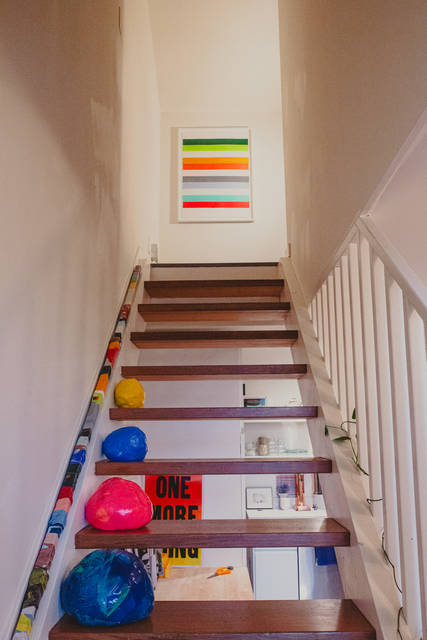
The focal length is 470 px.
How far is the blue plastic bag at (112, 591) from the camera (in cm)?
118.4
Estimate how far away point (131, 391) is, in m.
2.04
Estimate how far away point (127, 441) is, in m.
1.76
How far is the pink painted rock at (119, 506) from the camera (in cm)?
146.2
